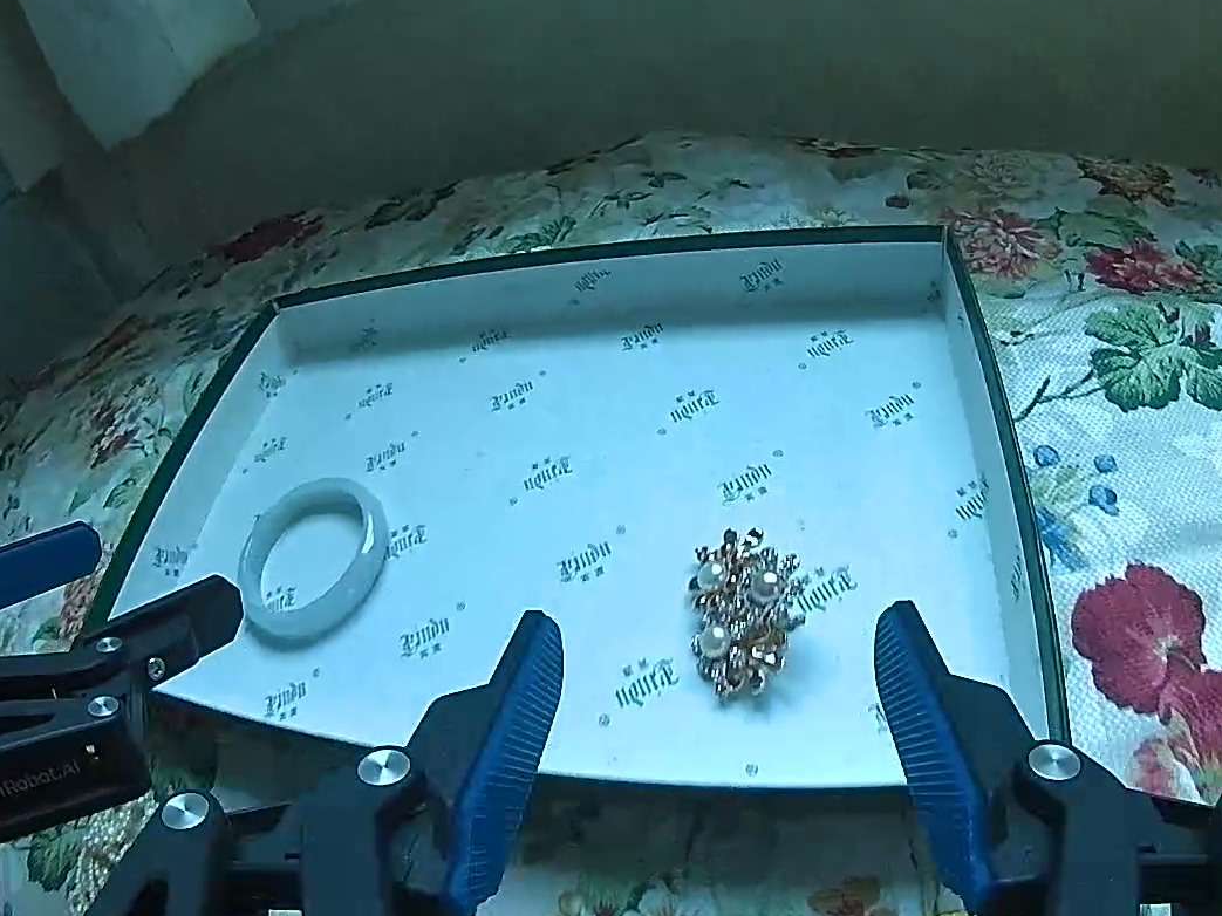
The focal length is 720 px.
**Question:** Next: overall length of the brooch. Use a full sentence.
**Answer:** The true length of the brooch, not its pixel size, is 49mm.

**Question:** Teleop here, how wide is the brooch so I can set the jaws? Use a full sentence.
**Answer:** To grasp the brooch, the gripper must open about 27mm.

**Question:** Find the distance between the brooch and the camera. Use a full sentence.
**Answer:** The brooch is at a depth of 195mm.

